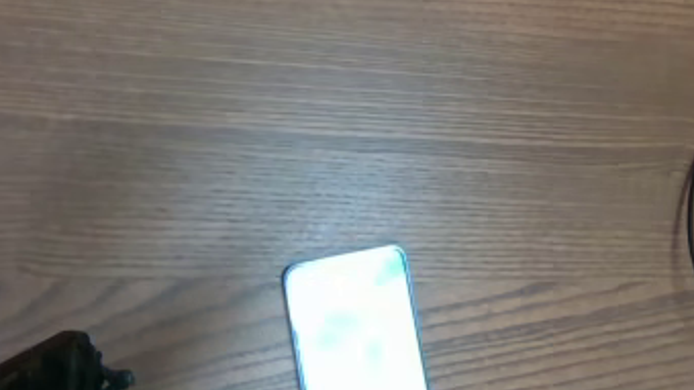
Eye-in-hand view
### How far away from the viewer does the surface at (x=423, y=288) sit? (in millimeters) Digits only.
430

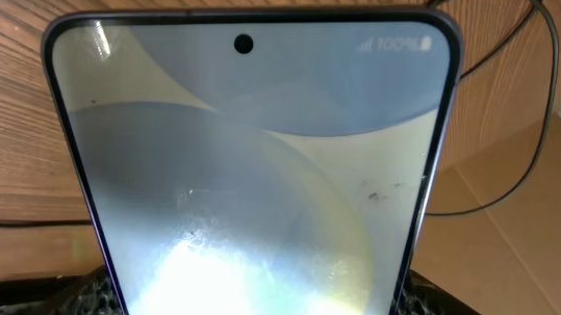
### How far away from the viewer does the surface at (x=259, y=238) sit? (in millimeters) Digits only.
77

